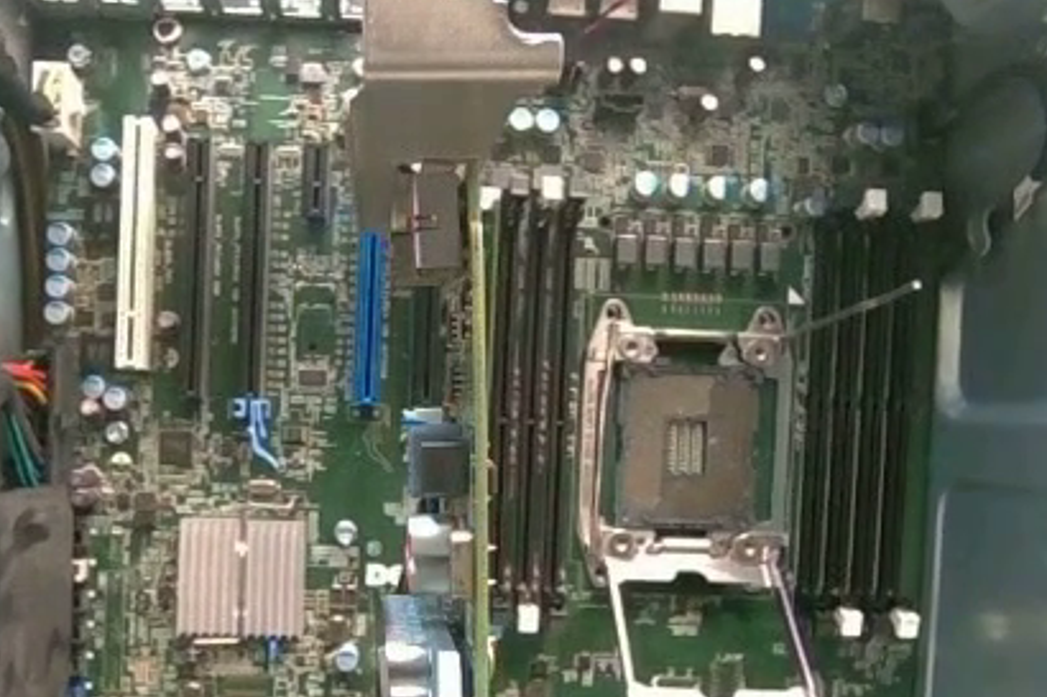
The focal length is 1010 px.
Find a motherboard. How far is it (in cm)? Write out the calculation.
Location: (713, 197)
Edge pixels: (78, 398), (926, 415)
Size in the image = sqrt((926 - 78)**2 + (415 - 398)**2) = 848 px
Real size ~ 30.5 cm
Depth = focal length * real size / size in the image = 1010 * 30.5 / 848 = 36.3 cm
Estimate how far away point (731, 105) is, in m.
0.359
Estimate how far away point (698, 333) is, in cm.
35.8
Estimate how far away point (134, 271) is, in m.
0.345
